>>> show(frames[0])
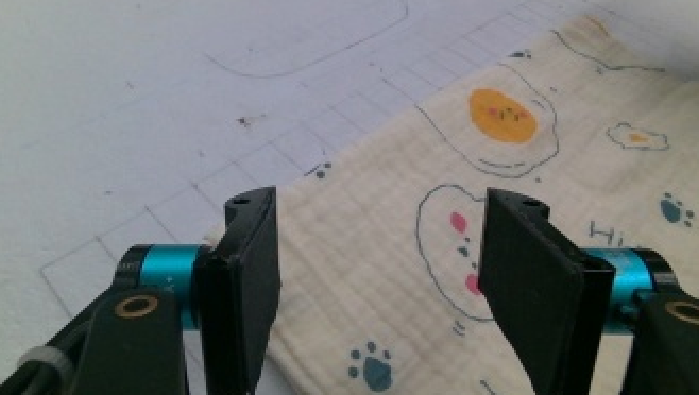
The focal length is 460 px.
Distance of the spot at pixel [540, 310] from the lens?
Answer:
8.1cm
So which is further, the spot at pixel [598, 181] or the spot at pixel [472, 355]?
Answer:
The spot at pixel [598, 181]
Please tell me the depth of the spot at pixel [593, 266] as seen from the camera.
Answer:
7.2cm
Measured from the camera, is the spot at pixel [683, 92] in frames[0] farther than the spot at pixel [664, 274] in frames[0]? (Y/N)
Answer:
Y
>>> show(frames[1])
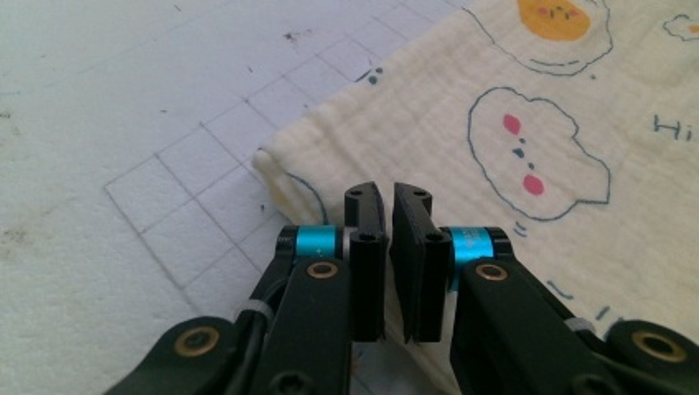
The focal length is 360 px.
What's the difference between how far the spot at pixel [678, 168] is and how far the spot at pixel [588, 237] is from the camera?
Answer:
2.4cm
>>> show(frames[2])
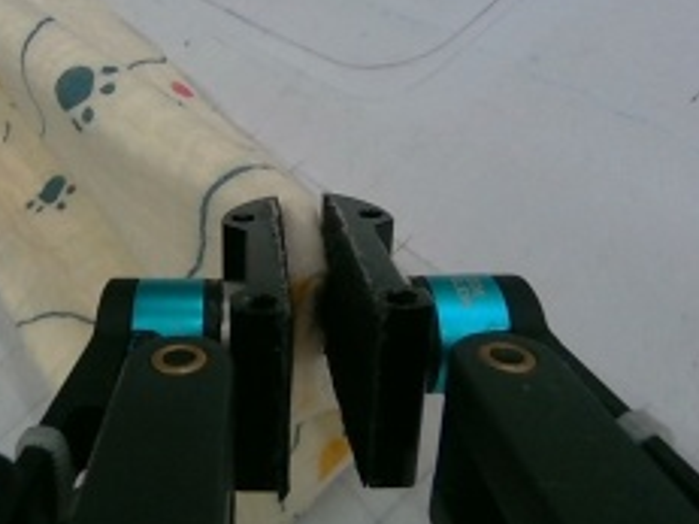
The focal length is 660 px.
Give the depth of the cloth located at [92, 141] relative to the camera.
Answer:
15.3cm
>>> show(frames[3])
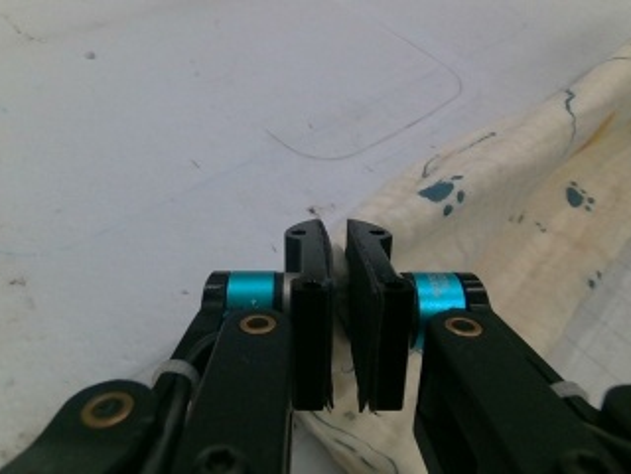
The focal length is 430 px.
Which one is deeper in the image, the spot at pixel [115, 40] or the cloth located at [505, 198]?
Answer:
The spot at pixel [115, 40]
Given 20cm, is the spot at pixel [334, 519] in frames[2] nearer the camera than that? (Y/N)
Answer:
Y
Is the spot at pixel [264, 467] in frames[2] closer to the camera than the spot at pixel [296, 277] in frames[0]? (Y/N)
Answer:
Y
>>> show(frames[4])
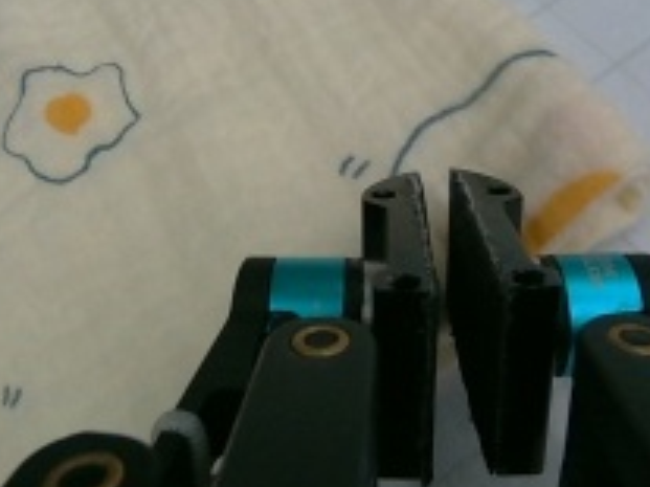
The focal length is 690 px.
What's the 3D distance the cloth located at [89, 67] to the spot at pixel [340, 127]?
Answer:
6.2cm
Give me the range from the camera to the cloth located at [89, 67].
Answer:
15.4cm
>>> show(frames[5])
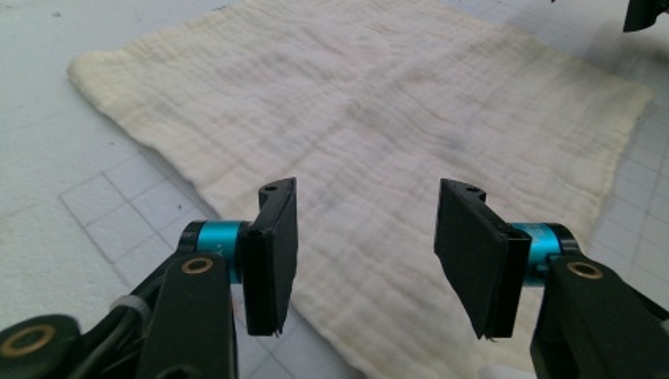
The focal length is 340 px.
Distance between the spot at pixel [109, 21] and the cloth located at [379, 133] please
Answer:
22.2cm
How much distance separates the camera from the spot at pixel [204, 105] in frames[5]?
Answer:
20.3cm
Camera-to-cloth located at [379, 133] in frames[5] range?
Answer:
20.2cm
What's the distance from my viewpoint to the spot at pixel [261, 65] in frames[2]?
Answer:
20.1cm
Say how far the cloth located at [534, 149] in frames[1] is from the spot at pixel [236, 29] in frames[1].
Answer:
14.0cm
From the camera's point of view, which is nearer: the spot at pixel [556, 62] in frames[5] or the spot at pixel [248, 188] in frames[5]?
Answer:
The spot at pixel [248, 188] in frames[5]
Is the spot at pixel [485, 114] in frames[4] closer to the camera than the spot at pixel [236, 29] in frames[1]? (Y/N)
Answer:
Y
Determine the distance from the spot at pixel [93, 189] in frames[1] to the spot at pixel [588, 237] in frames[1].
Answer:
16.1cm
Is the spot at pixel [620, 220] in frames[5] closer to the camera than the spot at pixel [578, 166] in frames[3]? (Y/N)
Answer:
Y
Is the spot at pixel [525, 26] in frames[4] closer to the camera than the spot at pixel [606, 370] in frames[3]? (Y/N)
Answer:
Y
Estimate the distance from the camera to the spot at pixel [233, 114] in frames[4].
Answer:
13.9cm
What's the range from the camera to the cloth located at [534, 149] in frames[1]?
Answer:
13.1cm
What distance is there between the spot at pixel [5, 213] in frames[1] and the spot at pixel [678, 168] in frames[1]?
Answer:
23.5cm
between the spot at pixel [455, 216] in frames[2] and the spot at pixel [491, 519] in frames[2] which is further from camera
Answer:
The spot at pixel [455, 216] in frames[2]
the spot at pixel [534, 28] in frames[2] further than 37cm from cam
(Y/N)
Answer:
N
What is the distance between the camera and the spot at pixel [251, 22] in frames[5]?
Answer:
27.3cm
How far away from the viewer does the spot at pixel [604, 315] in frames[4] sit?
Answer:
7.2cm
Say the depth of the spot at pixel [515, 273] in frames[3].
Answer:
18.4cm
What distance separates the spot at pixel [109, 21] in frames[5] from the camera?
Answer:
25.4cm
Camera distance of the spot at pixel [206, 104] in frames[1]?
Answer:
14.2cm
